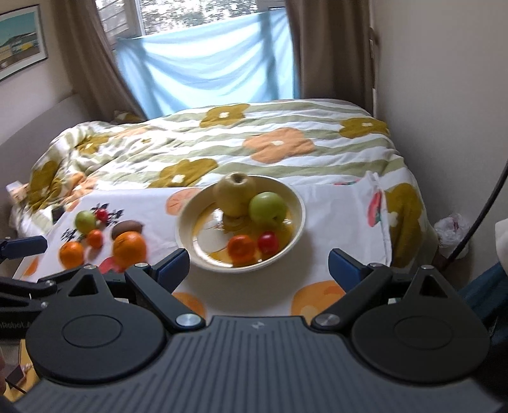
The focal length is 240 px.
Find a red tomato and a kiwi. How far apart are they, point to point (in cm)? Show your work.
Red tomato: pixel (240, 246), depth ≈ 30.2 cm
Kiwi: pixel (122, 227), depth ≈ 36.1 cm
Gap in the image plane ≈ 21.2 cm
Depth gap = 36.1 - 30.2 = 5.9 cm
Total distance = sqrt(gap in the image plane^2 + depth gap^2) = sqrt(21.2^2 + 5.9^2) = 22.0 cm
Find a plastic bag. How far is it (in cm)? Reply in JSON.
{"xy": [452, 228], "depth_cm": 57.5}
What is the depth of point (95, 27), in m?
1.066
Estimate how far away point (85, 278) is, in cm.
6.9
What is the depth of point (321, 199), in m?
0.401
